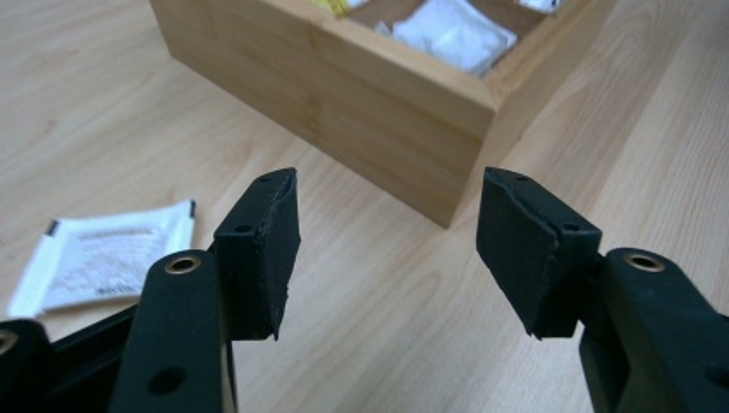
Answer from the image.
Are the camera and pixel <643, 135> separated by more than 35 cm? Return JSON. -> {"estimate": false}
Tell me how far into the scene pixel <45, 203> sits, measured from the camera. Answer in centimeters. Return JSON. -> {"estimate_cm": 18.4}
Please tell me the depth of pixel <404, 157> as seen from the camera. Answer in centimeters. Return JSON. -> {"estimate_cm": 17.2}
